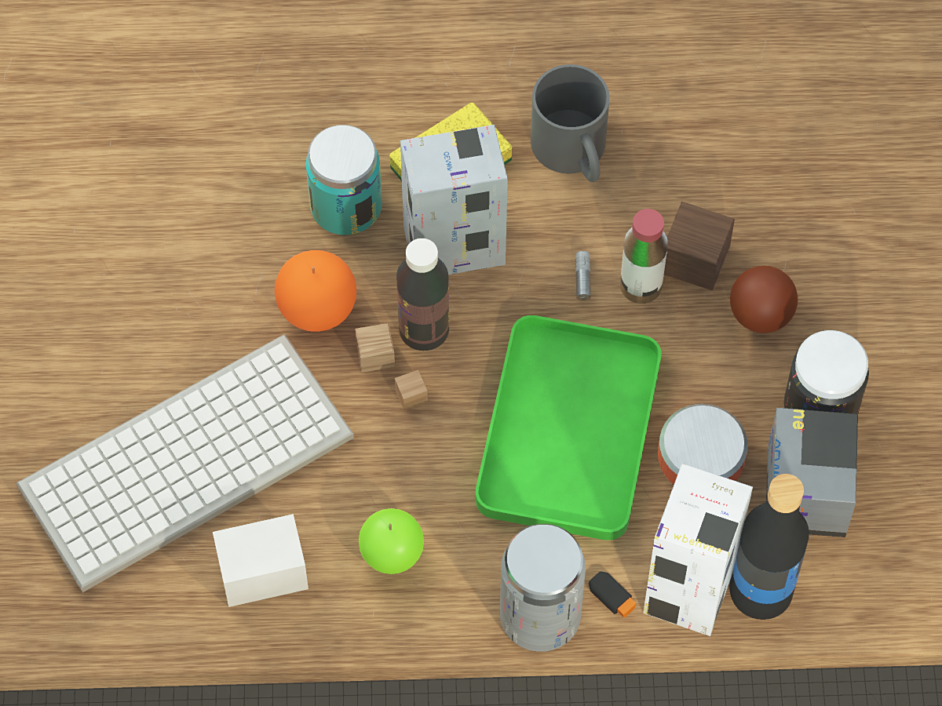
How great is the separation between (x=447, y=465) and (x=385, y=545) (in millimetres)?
133

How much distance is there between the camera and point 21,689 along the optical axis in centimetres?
257.6

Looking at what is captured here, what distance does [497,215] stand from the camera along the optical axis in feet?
8.739

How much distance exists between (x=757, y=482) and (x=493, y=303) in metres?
0.321

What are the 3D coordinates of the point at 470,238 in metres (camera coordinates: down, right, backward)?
(-0.112, 0.000, -2.694)

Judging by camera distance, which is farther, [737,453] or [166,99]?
[166,99]

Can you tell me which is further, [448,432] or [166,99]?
[166,99]

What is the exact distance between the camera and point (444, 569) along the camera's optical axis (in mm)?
2605

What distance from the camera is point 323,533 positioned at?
2621 mm

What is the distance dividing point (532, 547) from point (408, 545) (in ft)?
0.493

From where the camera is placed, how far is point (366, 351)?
105.26 inches

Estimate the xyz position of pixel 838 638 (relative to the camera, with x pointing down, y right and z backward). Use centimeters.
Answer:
(26.8, 34.6, -257.3)

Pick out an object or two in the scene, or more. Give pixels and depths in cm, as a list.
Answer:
- ball (764, 299): 266.7 cm
- jar (344, 180): 268.0 cm

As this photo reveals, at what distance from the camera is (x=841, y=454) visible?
2.570 m

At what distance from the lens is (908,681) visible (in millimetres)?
3331

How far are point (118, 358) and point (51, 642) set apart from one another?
0.302m

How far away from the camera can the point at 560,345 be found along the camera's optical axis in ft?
8.895
